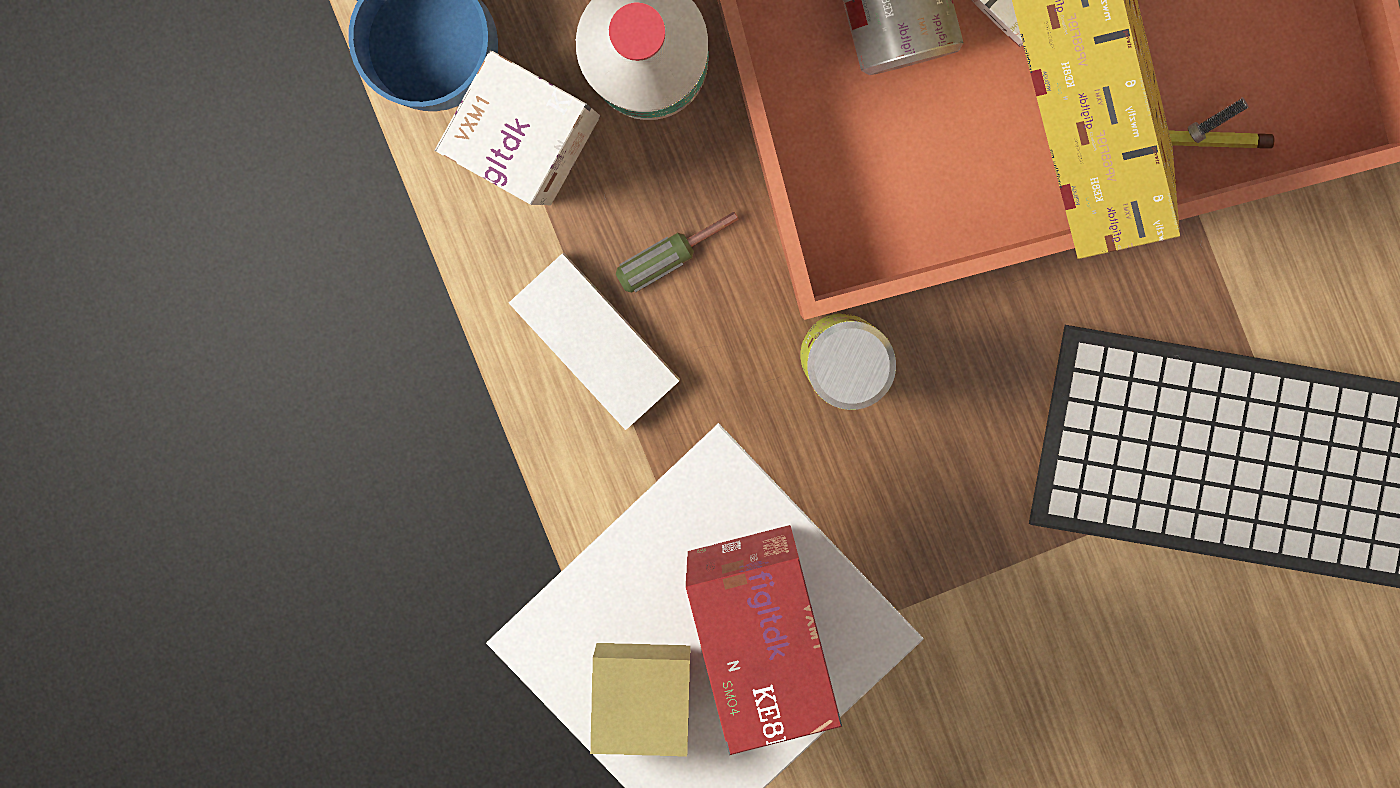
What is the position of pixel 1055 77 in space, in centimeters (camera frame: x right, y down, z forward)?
(20.4, -18.1, 162.6)

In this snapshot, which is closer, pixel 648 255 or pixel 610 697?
pixel 610 697

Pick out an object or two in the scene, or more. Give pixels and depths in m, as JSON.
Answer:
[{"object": "box", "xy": [760, 640], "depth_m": 1.493}, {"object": "screwdriver", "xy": [664, 257], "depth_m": 1.799}]

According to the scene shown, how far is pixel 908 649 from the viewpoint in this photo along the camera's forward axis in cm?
165.2

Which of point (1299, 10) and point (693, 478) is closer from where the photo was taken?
point (693, 478)

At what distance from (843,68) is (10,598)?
4.297ft

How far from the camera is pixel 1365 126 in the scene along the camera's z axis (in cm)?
180.9

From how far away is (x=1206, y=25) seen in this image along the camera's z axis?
1.80m

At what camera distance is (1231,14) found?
1.80 meters

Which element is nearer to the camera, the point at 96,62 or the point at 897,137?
the point at 897,137

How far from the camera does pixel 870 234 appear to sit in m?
1.81

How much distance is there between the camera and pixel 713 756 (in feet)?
5.43

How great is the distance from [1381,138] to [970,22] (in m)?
0.27

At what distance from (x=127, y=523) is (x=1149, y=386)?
1.30 meters

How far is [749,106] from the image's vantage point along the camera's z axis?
173.7 cm

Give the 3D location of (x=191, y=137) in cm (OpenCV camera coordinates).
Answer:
(-49.4, -24.9, 275.6)

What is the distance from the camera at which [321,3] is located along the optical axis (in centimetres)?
274.7

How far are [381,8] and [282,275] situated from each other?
989 mm
